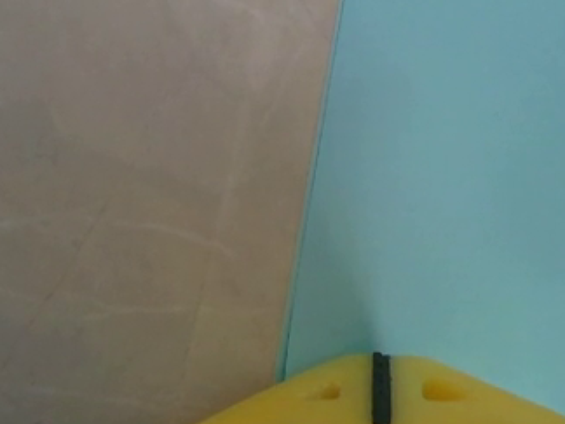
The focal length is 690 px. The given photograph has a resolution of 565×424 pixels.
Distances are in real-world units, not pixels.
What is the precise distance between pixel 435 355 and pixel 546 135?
3.7 centimetres

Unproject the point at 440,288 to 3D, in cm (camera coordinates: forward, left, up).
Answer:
(9.8, -2.3, -1.1)

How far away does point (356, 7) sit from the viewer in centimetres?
7.6

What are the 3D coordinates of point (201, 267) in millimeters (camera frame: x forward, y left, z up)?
(76, 8, -6)

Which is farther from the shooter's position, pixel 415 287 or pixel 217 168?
pixel 415 287

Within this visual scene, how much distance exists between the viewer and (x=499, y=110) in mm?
93

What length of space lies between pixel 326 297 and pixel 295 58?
0.031m

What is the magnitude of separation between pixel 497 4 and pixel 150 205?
0.170ft

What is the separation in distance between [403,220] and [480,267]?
1.9 centimetres

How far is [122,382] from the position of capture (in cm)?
7.6

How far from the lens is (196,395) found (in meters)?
0.082

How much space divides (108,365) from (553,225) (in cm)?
7.2

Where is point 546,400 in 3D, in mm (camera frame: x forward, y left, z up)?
(125, -49, -35)

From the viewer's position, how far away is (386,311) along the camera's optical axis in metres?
0.094

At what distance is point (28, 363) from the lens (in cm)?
6.9

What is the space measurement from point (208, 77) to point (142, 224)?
0.052 feet

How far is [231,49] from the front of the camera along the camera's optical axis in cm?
7.0

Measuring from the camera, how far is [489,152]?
0.311 feet

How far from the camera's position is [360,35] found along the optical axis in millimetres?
78

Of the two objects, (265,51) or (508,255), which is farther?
(508,255)

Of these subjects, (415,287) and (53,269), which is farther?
(415,287)
